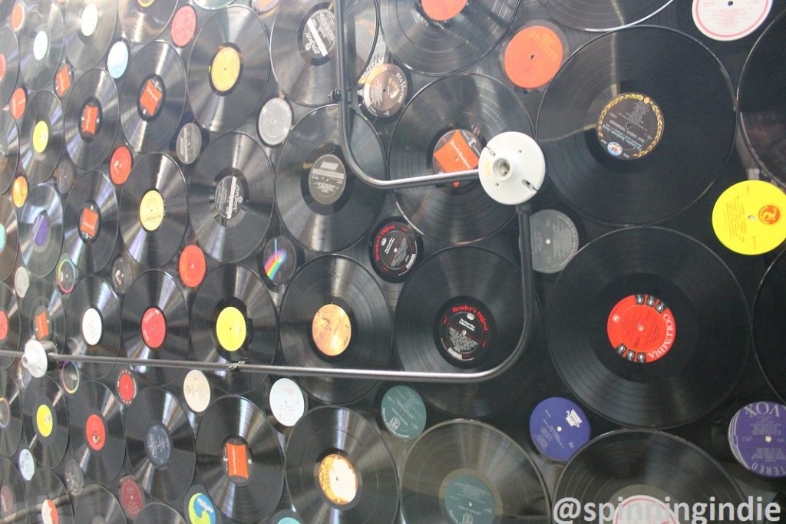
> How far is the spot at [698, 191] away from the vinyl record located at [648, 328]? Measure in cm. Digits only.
21
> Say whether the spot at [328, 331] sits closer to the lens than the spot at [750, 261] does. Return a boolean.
false
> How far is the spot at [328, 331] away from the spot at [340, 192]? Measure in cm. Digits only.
26
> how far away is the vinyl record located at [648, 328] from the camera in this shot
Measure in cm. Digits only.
113
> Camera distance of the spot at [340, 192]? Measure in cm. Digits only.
144
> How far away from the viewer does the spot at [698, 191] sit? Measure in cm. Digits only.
109
